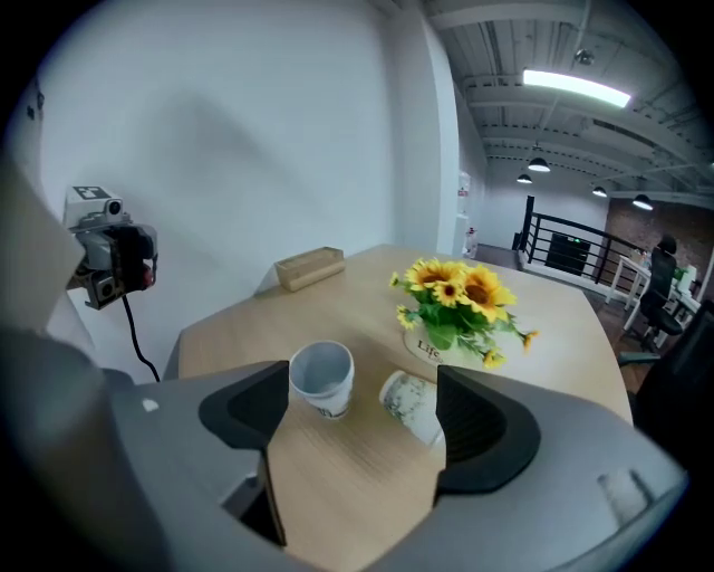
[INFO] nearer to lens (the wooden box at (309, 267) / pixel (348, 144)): the wooden box at (309, 267)
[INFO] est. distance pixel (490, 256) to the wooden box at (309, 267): 144 in
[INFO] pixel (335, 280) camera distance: 23 in
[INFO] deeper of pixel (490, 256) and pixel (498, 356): pixel (490, 256)
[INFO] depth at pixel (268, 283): 22 in
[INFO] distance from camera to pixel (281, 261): 23 in
